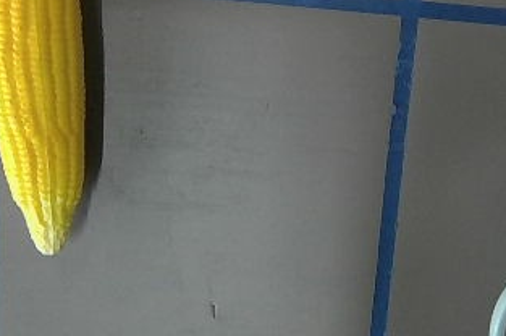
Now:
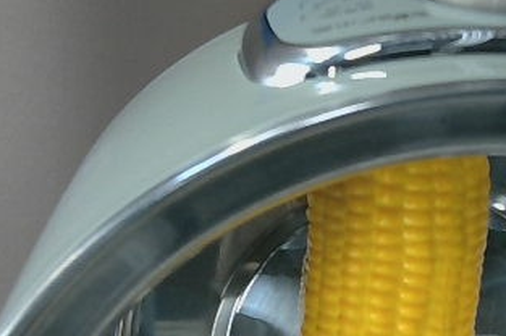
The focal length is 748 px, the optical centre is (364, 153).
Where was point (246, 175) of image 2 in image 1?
out of view
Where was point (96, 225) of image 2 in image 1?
out of view
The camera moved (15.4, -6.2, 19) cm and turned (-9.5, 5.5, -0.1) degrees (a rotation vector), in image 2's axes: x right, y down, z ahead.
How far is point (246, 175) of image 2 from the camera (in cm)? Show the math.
In image 1: out of view, so can't triangulate
Estimated depth ~ 13.9 cm
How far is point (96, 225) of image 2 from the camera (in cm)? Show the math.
In image 1: out of view, so can't triangulate
Estimated depth ~ 13.9 cm
